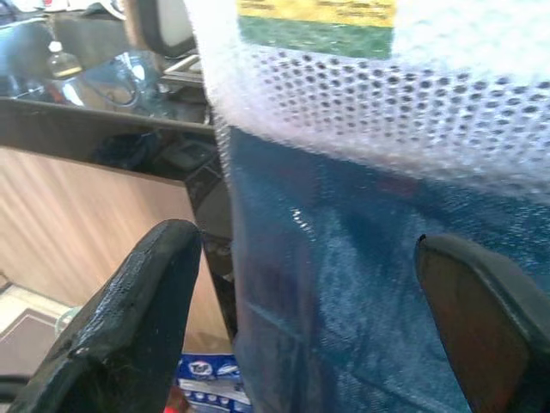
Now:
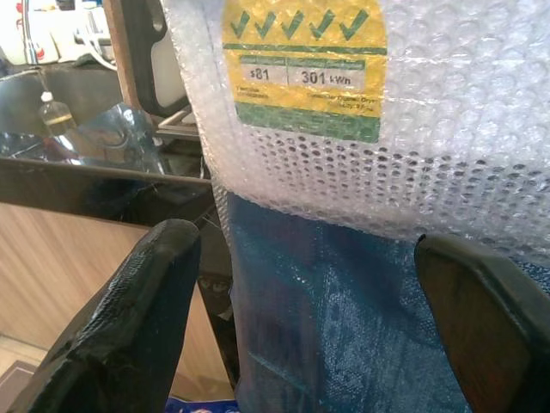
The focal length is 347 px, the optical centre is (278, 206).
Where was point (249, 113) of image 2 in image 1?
[253, 28]
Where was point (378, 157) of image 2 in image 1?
[388, 79]
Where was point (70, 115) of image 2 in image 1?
[79, 68]
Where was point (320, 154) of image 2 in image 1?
[326, 77]
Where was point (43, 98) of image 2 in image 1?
[51, 48]
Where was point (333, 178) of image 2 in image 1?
[338, 106]
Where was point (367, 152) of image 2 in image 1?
[376, 72]
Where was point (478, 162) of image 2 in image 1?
[498, 81]
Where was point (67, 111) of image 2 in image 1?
[76, 63]
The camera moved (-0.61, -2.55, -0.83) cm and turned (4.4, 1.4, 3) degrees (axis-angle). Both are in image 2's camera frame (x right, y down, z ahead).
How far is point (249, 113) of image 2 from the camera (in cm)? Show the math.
Same point in image 1: (253, 28)
Lens distortion: small
With the camera's turn undone = (253, 28) rotated by (-4.4, -1.4, -3) degrees = (237, 62)
Shift in y = 62 − 113 = -51 px
Pixels from centre = 62 − 206 = -144 px
Depth = (focal length × move down − pixels from centre × move ahead) / shift = (347 × (-2.55) − (-144) × (-0.83)) / (-51) = (-884.85 − 119.52) / (-51) = -1004.37 / (-51) = 19.7 cm
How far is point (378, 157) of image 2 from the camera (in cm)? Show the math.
Same point in image 1: (388, 79)
Lens distortion: small
With the camera's turn undone = (388, 79) rotated by (-4.4, -1.4, -3) degrees = (370, 104)
Shift in y = 104 − 157 = -53 px
Pixels from centre = 104 − 206 = -102 px
Depth = (focal length × move down − pixels from centre × move ahead) / shift = (347 × (-2.55) − (-102) × (-0.83)) / (-53) = (-884.85 − 84.66) / (-53) = -969.51 / (-53) = 18.3 cm
